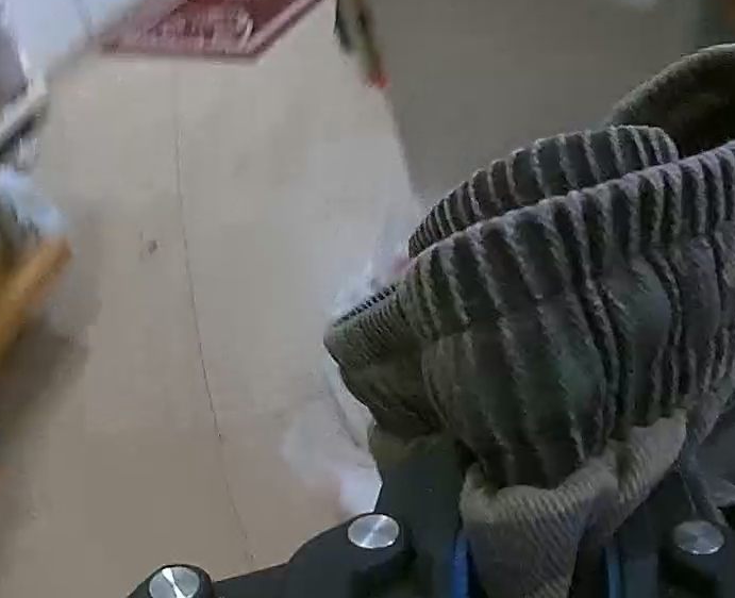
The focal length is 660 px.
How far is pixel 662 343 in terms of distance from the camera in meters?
0.079

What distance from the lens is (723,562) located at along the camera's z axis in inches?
2.55

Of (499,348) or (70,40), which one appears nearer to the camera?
(499,348)

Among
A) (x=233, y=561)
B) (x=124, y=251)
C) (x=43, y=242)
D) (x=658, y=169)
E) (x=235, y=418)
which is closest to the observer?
(x=658, y=169)

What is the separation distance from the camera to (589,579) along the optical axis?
7.8cm

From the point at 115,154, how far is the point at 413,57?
1079mm

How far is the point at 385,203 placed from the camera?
116.6 centimetres

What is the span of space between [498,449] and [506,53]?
0.604 m

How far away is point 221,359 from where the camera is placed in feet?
3.395

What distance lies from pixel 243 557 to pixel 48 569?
34.4 centimetres

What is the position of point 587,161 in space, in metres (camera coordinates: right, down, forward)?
(0.032, -0.020, 0.090)

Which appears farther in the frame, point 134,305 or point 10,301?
point 134,305

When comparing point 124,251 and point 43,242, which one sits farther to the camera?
point 124,251

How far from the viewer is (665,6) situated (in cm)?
46.9

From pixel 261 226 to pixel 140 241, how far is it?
274mm

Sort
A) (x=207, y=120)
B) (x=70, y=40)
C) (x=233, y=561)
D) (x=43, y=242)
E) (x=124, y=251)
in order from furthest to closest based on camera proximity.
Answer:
(x=70, y=40)
(x=207, y=120)
(x=124, y=251)
(x=43, y=242)
(x=233, y=561)

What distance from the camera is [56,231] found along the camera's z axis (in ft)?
4.214

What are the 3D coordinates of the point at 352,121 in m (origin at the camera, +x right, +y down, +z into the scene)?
(-0.039, -0.371, 1.361)

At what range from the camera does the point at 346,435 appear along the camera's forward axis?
2.908 feet

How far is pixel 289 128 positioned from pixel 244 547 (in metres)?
0.906

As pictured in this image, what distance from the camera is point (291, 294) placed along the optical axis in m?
1.084

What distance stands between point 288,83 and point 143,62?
0.622m

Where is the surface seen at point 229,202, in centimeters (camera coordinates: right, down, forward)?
(-28.1, -18.5, 128.6)
